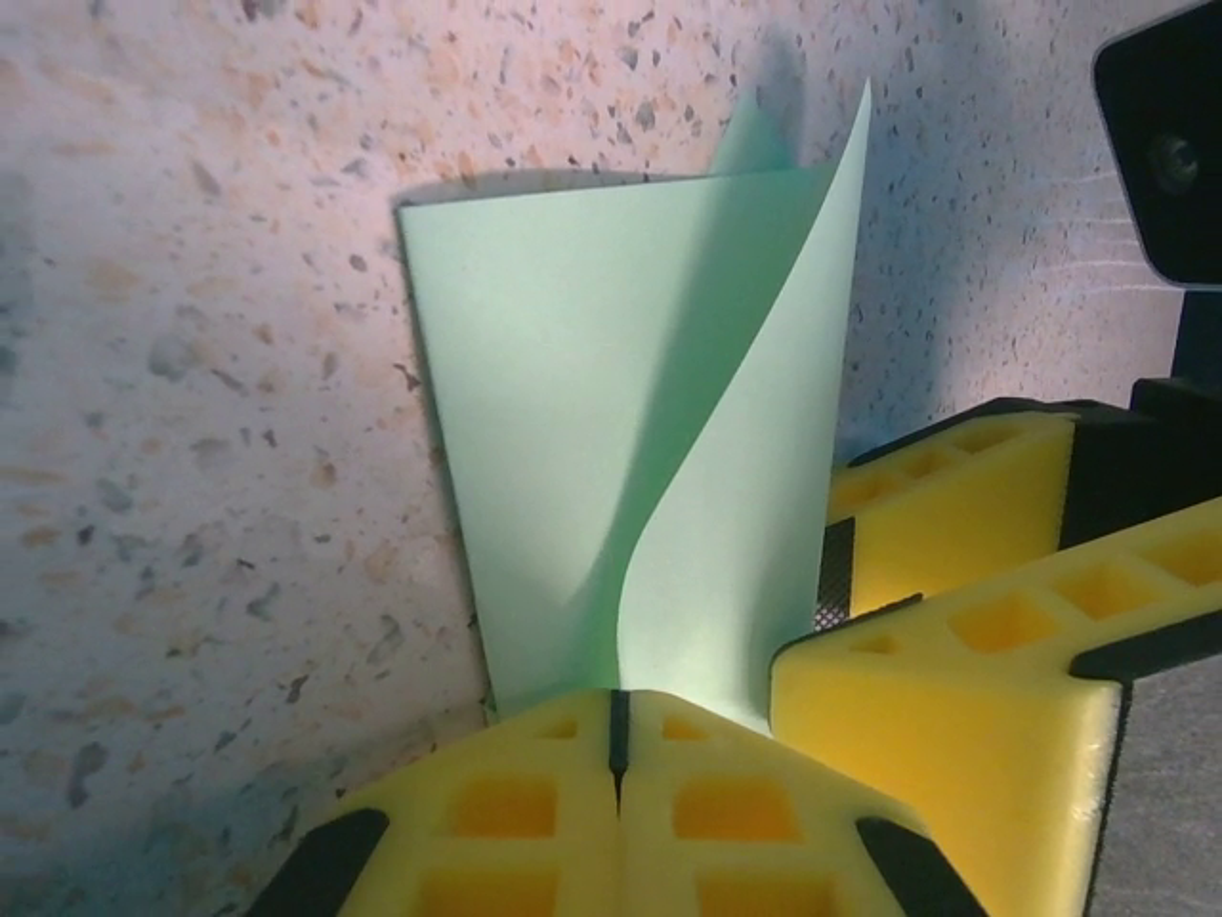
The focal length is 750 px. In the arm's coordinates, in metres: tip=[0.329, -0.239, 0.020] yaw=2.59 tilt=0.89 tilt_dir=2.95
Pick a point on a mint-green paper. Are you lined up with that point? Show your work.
Mint-green paper: pixel (634, 344)
Going straight down, the gripper lands at: (581, 711)
Offset right in the picture ≈ 0.010 m
Offset up in the picture ≈ 0.046 m
Picture right, in the arm's axes = (cos(yaw), sin(yaw)) = (cos(2.59), sin(2.59)) = (-0.852, 0.524)
Picture up, in the arm's axes = (-sin(yaw), cos(yaw)) = (-0.524, -0.852)
Move = offset right * picture right + offset up * picture up = 0.010 * (-0.852, 0.524) + 0.046 * (-0.524, -0.852) = (-0.033, -0.034) m
Goal = tip + move = (0.329, -0.239) + (-0.033, -0.034) = (0.296, -0.273) m
Length of the move = sqrt((-0.033)^2 + (-0.034)^2) = 0.047 m
Lined up (within 0.02 m)? 0.047 >= 0.02, so no
